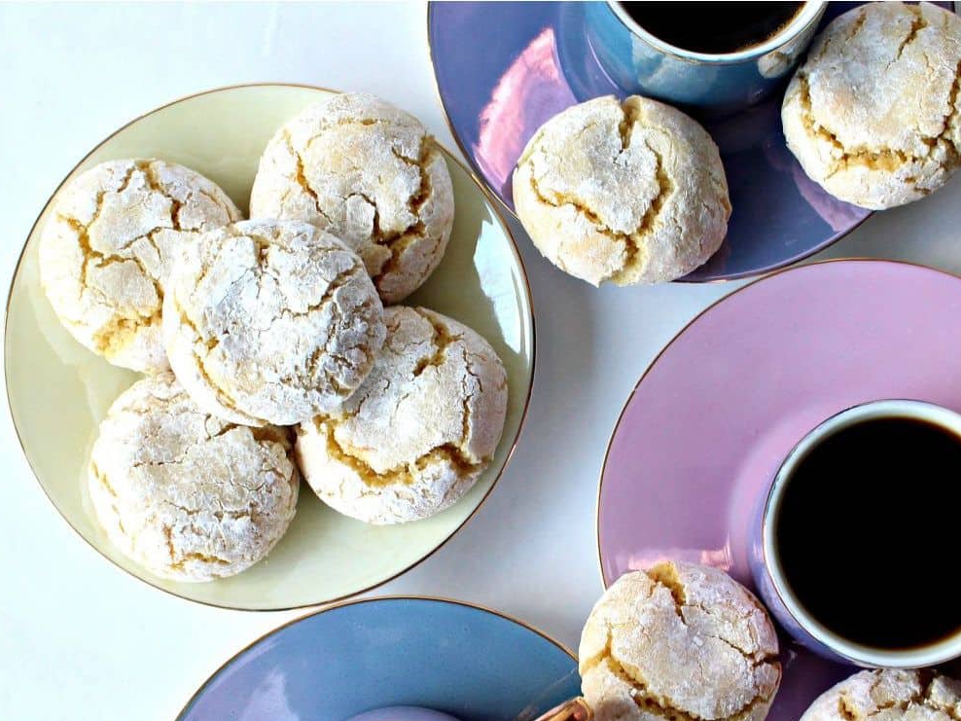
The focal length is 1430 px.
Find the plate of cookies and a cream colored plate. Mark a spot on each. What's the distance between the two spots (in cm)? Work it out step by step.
Plate of cookies: at (270, 345), depth ≈ 31.3 cm
Cream colored plate: at (93, 383), depth ≈ 34.3 cm
Gap across the image ≈ 5.0 cm
Depth gap = 34.3 − 31.3 = 3.0 cm
Total distance = √(gap across the image² + depth gap²) = √(5.0² + 3.0²) = 5.8 cm
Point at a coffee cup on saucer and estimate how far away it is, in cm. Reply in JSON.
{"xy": [902, 536], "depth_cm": 32.3}
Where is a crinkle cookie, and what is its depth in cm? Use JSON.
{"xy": [270, 322], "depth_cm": 31.3}
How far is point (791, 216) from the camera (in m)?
0.341
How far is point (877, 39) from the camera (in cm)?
32.7
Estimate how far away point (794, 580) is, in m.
0.318
